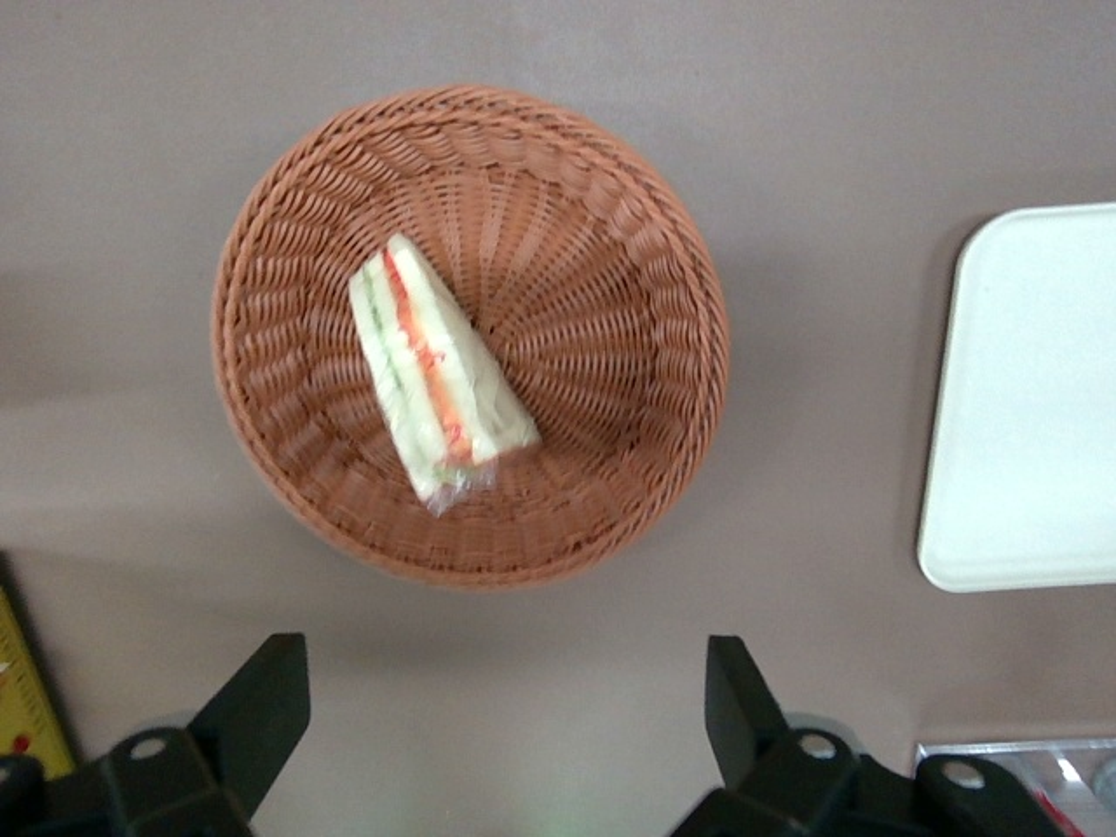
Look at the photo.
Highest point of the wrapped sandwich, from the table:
12.8 cm.
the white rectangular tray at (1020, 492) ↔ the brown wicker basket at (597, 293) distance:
33.2 cm.
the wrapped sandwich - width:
6.2 cm.
